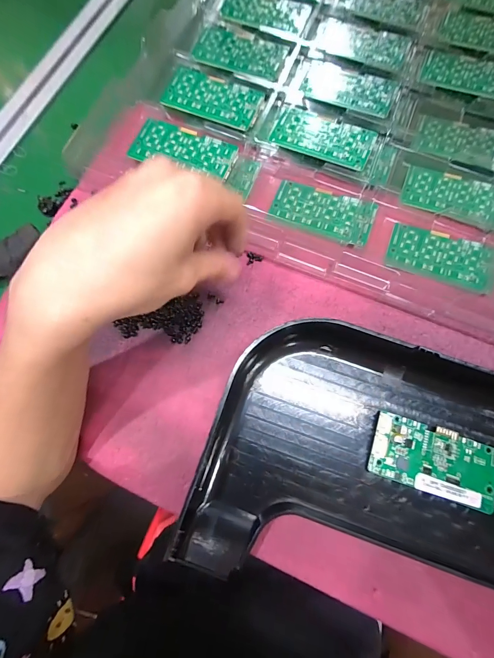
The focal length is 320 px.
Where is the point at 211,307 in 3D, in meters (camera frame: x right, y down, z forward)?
(-0.031, -0.019, 0.279)

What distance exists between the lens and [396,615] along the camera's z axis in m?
0.22

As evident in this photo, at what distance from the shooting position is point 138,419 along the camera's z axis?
25.4 centimetres

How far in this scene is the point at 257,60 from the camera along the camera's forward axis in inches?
12.81

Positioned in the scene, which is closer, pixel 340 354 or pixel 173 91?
pixel 340 354

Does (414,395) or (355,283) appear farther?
(355,283)

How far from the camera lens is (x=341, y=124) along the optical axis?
30.8 cm

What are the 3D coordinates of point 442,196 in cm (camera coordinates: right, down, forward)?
(19.1, -12.9, 30.8)

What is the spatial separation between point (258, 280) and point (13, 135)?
0.31 meters

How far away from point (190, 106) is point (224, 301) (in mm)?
199

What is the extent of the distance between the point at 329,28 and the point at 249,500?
0.48m

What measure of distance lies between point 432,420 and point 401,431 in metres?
0.03

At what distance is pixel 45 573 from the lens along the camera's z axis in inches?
8.68

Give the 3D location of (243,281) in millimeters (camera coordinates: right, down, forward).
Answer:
(-3, -43, 286)

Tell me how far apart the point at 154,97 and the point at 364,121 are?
208 millimetres

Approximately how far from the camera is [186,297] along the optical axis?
0.28m

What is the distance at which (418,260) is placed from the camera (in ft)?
0.95

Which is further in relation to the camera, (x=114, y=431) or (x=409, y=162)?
(x=409, y=162)

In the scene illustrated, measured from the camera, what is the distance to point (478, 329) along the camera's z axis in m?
0.28

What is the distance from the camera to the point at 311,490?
0.24 metres

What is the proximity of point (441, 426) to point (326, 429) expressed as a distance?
0.09 meters

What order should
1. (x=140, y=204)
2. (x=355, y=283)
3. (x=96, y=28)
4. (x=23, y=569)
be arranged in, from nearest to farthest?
1. (x=140, y=204)
2. (x=23, y=569)
3. (x=355, y=283)
4. (x=96, y=28)

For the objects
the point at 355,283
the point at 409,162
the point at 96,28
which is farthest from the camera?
the point at 96,28
